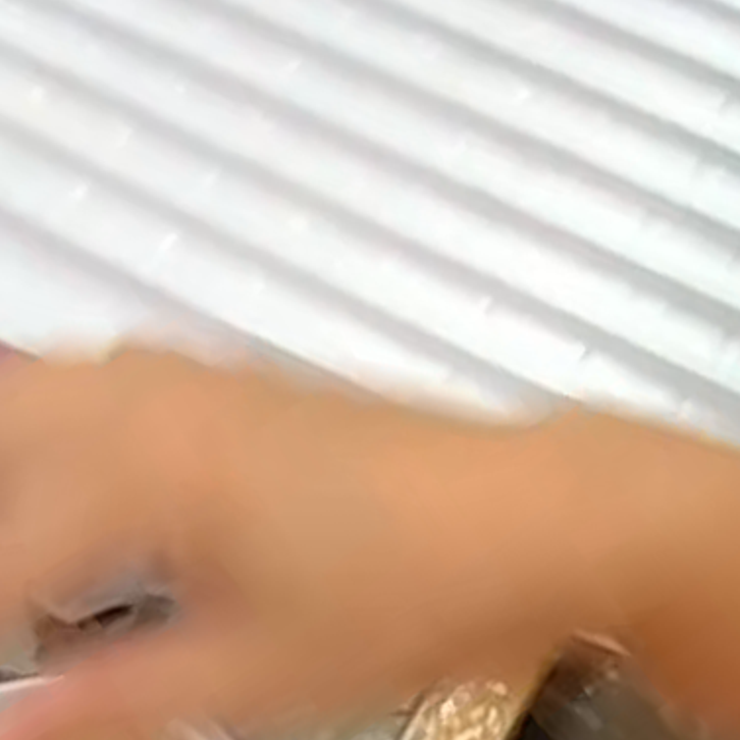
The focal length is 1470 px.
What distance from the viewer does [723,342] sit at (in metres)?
0.475

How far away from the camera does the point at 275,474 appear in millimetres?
243

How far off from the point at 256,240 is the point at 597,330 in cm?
11.3

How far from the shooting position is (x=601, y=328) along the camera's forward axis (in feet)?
1.542

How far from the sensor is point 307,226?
484 mm

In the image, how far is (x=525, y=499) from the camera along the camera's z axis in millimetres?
252

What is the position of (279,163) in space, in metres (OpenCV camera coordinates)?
(-0.030, -0.067, 0.496)

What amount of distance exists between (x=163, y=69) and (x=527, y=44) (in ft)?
0.415

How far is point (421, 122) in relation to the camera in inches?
20.10

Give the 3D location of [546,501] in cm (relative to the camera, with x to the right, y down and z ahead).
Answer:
(3.1, 2.3, 25.3)

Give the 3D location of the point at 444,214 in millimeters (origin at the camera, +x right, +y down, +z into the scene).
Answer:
(25, -50, 492)

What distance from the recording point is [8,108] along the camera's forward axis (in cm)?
49.5

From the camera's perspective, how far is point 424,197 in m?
0.494

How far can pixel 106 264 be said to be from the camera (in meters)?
0.462
